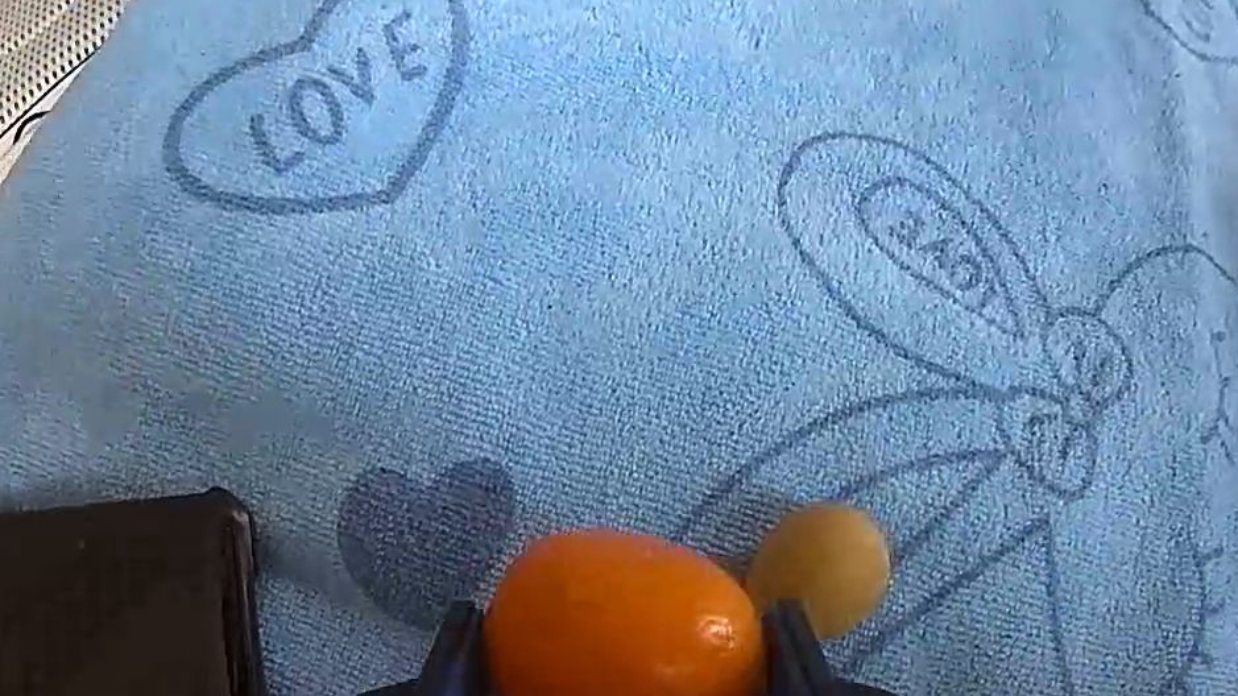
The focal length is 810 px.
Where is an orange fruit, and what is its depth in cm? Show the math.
Location: (621, 647)
Endpoints: (485, 649), (764, 649)
Size in the image = 764 − 485 = 279 px
Physical size ≈ 3.9 cm
Depth = focal length × physical size / size in the image = 810 × 3.9 / 279 = 11.3 cm
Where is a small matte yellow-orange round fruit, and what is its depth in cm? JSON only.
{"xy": [827, 558], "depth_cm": 14.4}
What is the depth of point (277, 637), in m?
0.152
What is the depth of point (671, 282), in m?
0.178
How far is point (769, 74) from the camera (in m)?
0.201
